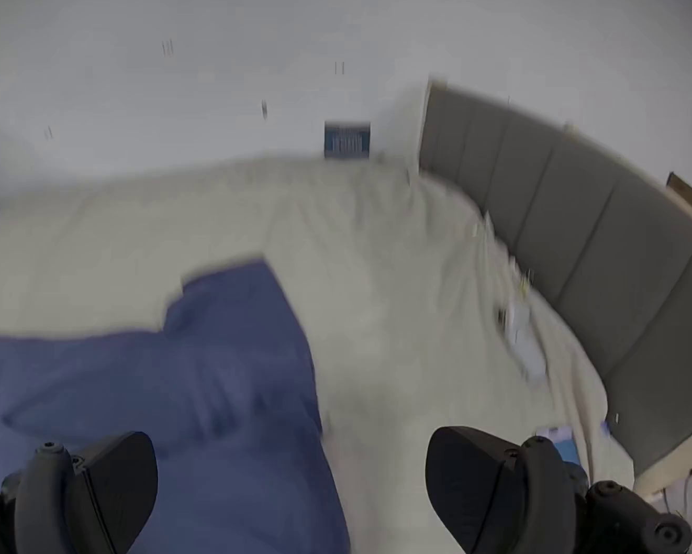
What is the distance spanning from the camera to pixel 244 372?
1.107ft

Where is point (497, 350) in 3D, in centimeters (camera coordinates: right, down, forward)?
(23.3, 10.7, 41.3)

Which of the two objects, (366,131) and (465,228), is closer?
(465,228)

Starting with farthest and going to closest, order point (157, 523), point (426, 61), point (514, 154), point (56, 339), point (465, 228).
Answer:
1. point (426, 61)
2. point (465, 228)
3. point (514, 154)
4. point (56, 339)
5. point (157, 523)

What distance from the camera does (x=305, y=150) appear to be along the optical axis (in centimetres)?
106.7

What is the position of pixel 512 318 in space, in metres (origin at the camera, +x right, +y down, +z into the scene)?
(0.257, 0.058, 0.412)

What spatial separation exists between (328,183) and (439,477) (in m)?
0.78

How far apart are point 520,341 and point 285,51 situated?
1062mm

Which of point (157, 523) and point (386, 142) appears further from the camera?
point (386, 142)

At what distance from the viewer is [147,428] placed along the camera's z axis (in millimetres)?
268

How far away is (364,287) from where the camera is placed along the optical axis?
48.6 cm

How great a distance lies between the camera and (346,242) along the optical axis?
1.882 ft

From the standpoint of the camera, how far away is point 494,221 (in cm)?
62.7

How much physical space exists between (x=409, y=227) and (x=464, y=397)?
37.6 cm

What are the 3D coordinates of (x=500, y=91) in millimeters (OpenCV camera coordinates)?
(673, -766, 1001)

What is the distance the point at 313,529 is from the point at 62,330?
49.5cm

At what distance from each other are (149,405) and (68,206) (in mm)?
880

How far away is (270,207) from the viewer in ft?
2.20

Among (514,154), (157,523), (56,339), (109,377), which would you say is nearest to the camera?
(157,523)

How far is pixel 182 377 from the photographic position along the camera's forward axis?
32.2cm

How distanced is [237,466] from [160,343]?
0.21 m

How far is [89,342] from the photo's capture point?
0.33m

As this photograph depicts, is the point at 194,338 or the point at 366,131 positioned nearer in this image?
the point at 194,338
